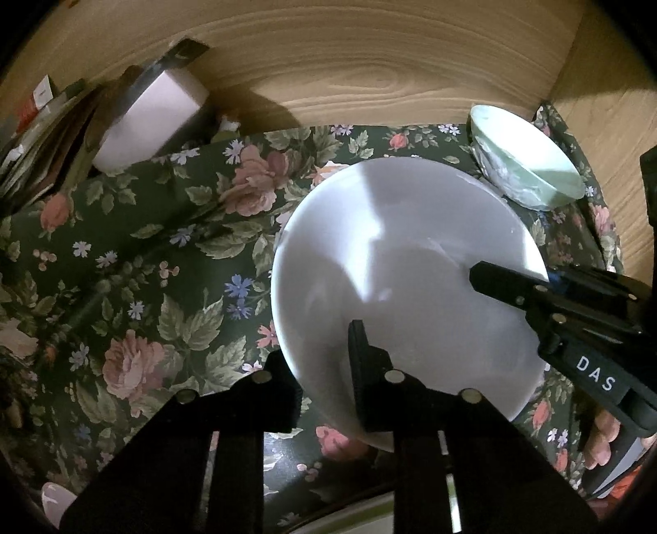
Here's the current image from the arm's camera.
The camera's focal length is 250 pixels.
From where this photo was taken, how far away is the wooden back wall @ [349, 62] (cm)? Round it. Leave out the unit.
16
How far away does the floral cloth @ [164, 255] sit from the point where this was shot (cm)? Round it. Leave out the unit.
15
Which one's further back, the large white bowl @ [411, 263] or the white box @ [152, 119]?
large white bowl
Checking: how far is the point at [297, 319] from my camera right now (cm)? Round it. Leave out the unit.
10
What's the spatial distance between the large white bowl @ [411, 263] and the point at [523, 213] (cm)? Round it. Leave out the unit.
14
Length of the straight line joining the wooden back wall @ [349, 62] and the floral cloth @ [164, 255] (cm)? Round it. Leave out the unit.
20
How far is the point at [201, 326] from where the picture was taken (cm)? Round it. Leave out the unit.
13
Relative to the camera, is the point at [244, 95] nearer than the point at [285, 333]? Yes or no?
No
